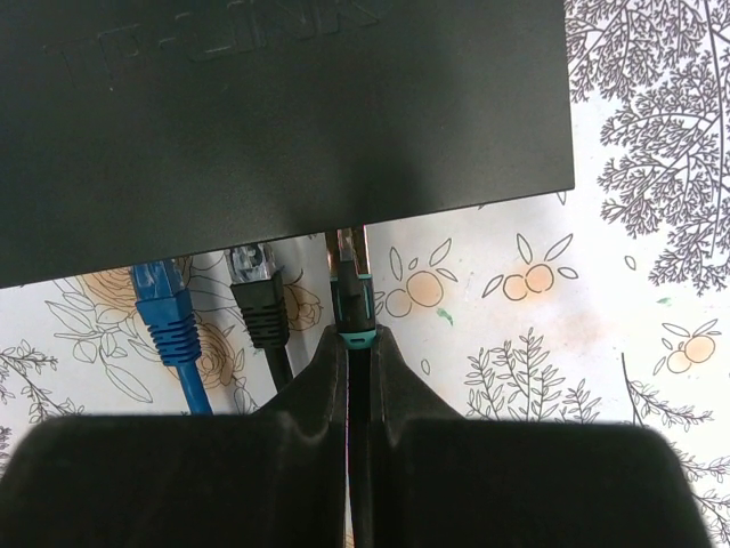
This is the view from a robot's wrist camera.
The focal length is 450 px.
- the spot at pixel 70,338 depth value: 16 cm.
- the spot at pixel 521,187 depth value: 11 cm.
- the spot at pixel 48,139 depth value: 11 cm.
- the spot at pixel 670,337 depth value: 15 cm.
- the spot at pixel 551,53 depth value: 10 cm.
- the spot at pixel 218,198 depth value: 11 cm.
